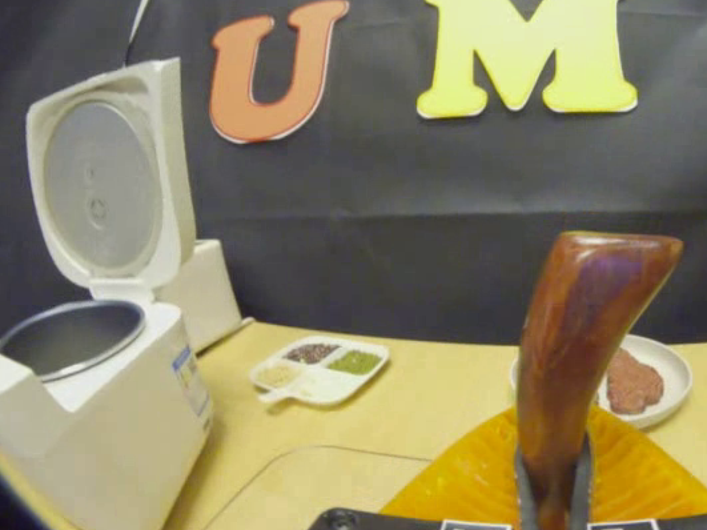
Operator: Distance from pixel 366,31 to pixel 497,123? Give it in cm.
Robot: 31
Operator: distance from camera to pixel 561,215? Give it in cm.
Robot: 58
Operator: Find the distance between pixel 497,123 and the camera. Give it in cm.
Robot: 60
